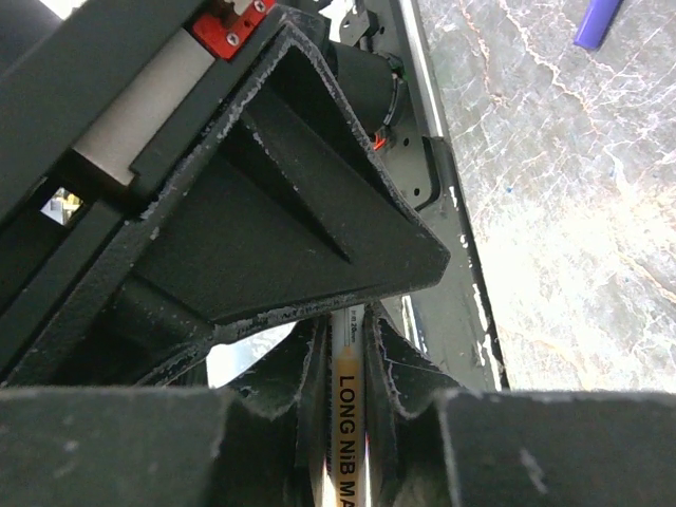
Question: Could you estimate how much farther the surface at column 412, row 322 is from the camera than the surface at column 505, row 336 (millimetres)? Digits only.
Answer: 65

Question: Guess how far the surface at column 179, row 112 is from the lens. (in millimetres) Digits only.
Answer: 76

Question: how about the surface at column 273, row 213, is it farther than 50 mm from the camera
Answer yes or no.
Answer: yes

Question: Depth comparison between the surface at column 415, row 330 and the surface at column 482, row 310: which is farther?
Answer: surface at column 415, row 330

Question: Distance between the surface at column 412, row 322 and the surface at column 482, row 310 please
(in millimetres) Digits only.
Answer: 64

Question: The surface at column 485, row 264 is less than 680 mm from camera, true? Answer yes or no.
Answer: yes

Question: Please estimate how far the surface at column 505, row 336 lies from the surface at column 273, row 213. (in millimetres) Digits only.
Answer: 213

